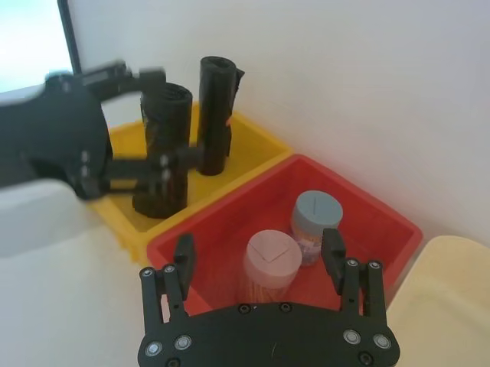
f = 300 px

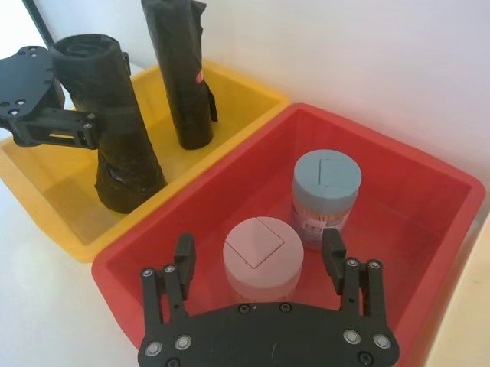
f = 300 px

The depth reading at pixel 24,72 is 19.1 cm.
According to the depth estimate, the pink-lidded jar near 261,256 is 17.9 cm from the camera.
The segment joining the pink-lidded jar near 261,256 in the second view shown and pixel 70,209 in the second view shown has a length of 23.5 cm.
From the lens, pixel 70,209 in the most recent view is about 31.2 cm away.
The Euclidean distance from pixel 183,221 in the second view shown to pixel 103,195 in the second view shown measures 10.8 cm.
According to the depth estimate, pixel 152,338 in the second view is 10.6 cm from the camera.
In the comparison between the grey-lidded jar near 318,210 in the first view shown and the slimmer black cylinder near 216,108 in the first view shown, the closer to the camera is the grey-lidded jar.
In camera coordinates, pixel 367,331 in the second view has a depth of 10.2 cm.
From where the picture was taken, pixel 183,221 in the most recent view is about 23.9 cm away.
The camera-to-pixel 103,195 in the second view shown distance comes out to 29.5 cm.
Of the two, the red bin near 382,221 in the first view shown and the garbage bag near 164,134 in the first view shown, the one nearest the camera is the garbage bag.
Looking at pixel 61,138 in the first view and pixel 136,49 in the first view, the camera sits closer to pixel 61,138 in the first view.
